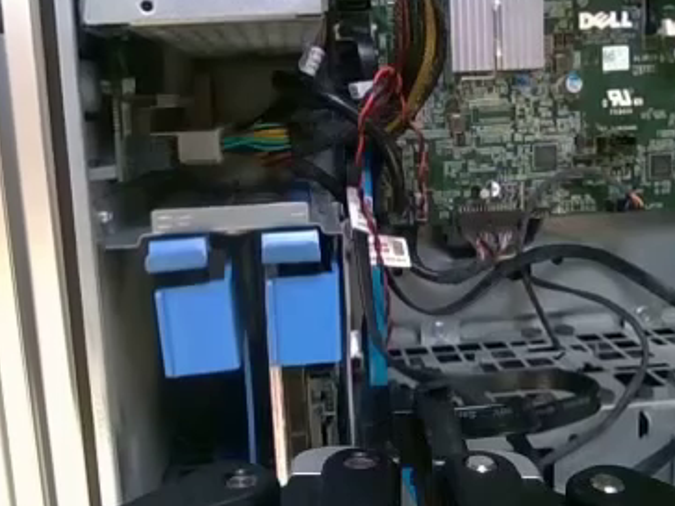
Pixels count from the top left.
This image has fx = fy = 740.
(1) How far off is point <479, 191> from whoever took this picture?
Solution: roughly 13.7 in
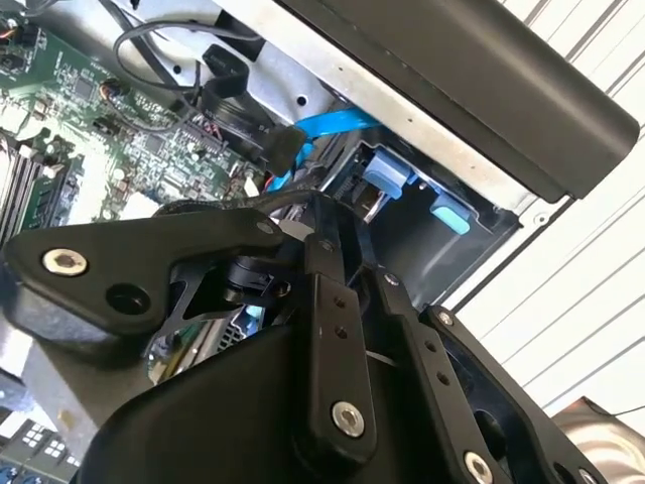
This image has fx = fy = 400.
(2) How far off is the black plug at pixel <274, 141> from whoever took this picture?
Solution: roughly 4.5 in
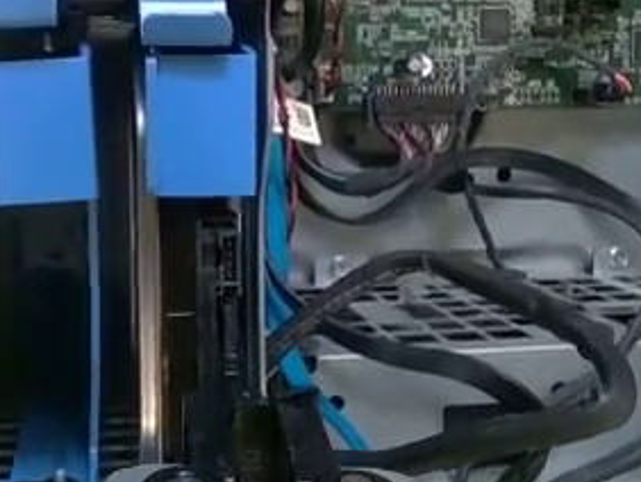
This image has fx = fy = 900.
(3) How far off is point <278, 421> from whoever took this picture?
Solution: roughly 5.7 in
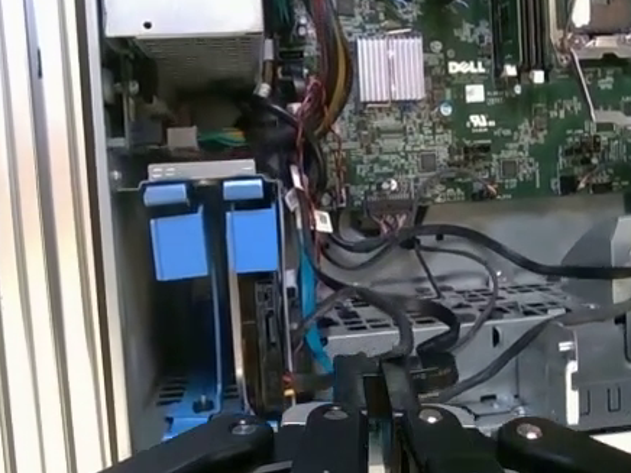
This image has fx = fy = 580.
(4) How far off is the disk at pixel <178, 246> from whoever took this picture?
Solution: roughly 9.4 in
